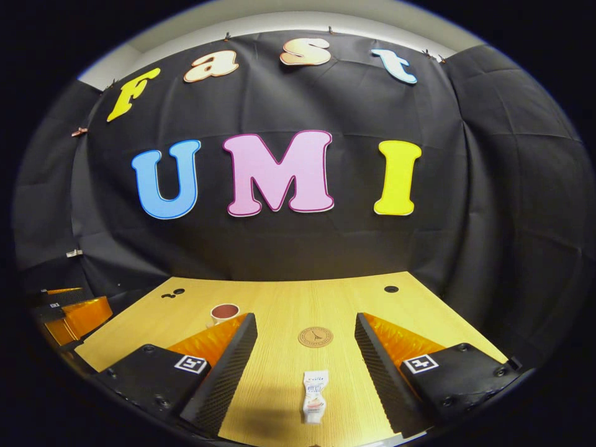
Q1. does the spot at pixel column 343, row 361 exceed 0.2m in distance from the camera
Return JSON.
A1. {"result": true}

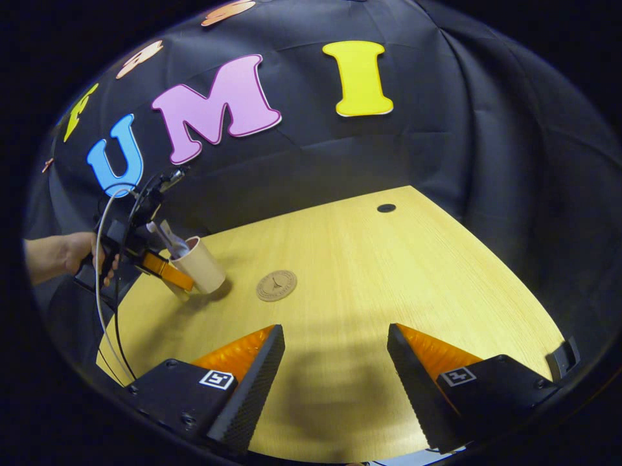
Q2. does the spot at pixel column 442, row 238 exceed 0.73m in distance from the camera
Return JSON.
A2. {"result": false}

